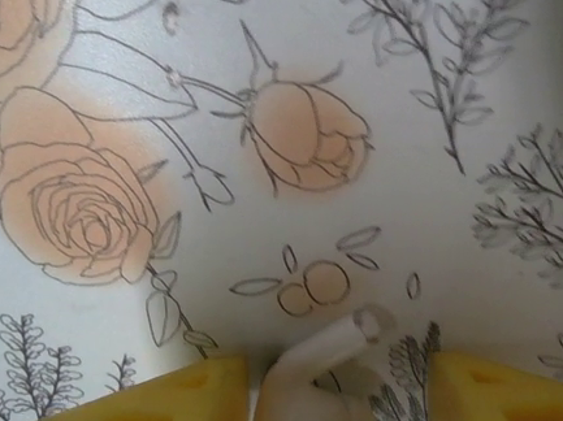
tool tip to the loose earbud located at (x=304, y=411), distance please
9 millimetres
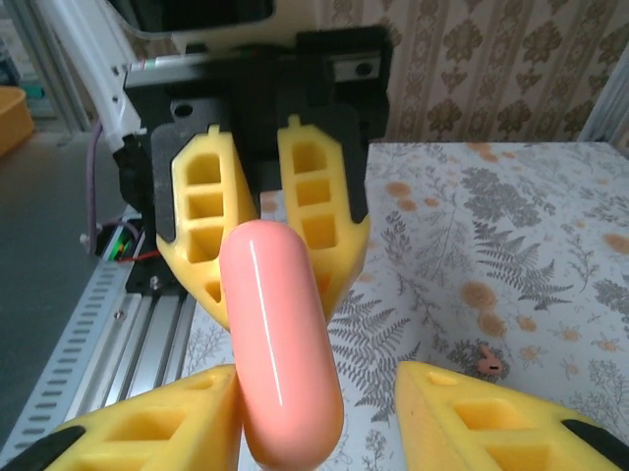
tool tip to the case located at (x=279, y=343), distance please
20 millimetres
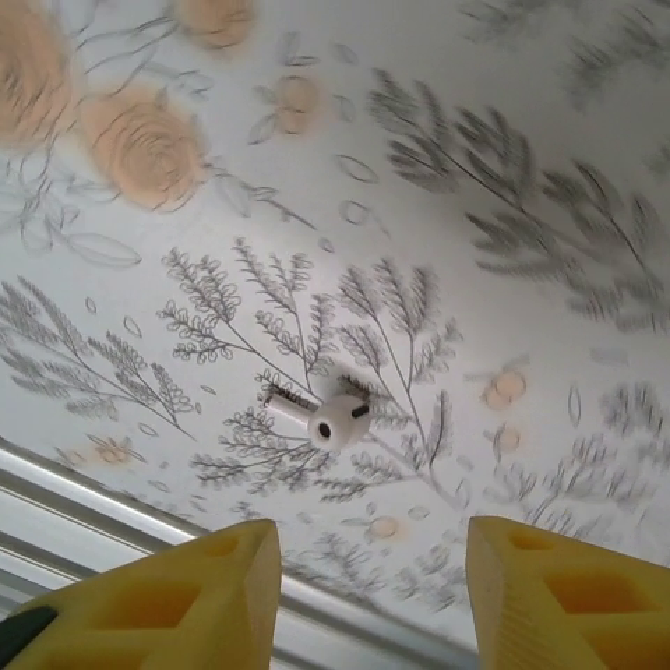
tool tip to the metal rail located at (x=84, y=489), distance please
141 millimetres
